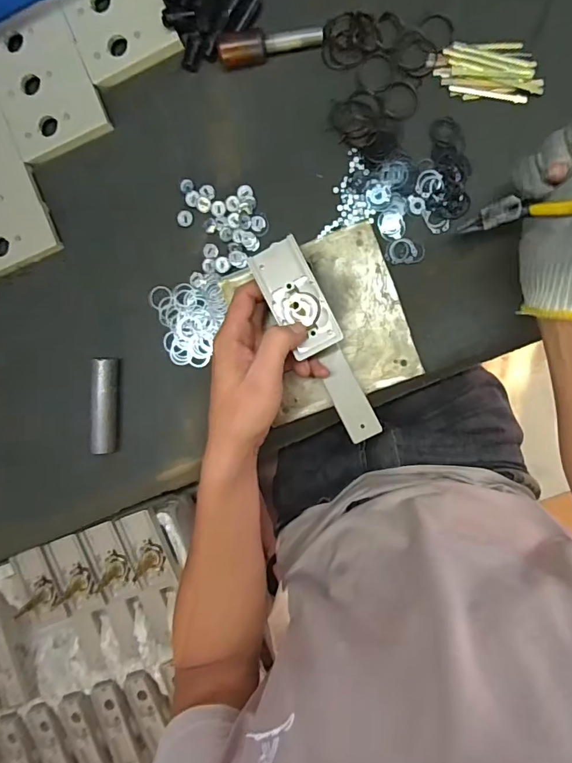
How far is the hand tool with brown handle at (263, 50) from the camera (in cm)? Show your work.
Endpoints: (217, 55), (323, 35)
True size ≈ 9.7 cm
Apparent size = √((323 - 217)² + (55 - 35)²) = 108 px
Focal length ≈ 460 px
Depth = focal length · true size / apparent size = 460 · 9.7 / 108 = 41.3 cm
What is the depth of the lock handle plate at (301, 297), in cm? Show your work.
Endpoints: (268, 246), (321, 352)
True size ≈ 9.6 cm
Apparent size = √((321 - 268)² + (352 - 246)²) = 119 px
Depth = focal length · true size / apparent size = 460 · 9.6 / 119 = 37.1 cm
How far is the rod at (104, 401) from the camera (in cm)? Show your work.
Endpoints: (105, 358), (103, 455)
True size ≈ 9.6 cm
Apparent size = √((105 - 103)² + (455 - 358)²) = 97 px
Depth = focal length · true size / apparent size = 460 · 9.6 / 97 = 45.5 cm
